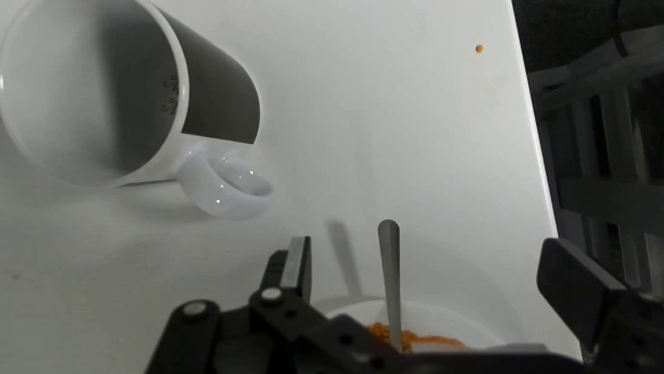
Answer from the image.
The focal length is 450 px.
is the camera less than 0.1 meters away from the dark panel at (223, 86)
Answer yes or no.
no
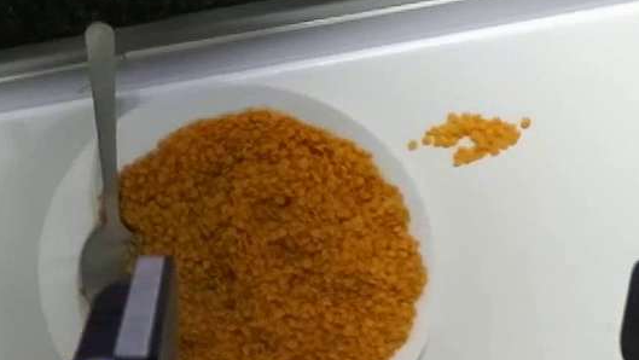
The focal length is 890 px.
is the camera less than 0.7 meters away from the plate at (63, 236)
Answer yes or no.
yes
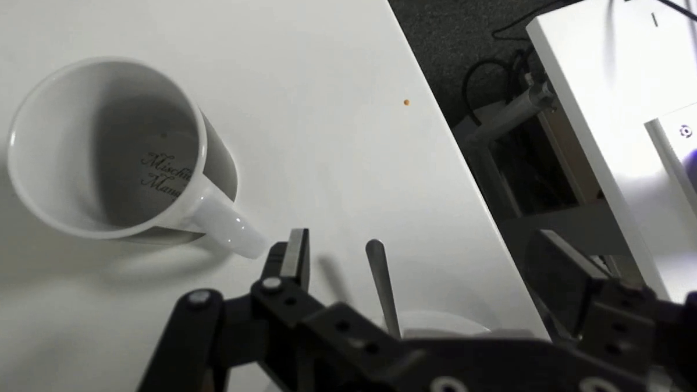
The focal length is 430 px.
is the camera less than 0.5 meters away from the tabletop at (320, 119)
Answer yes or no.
yes
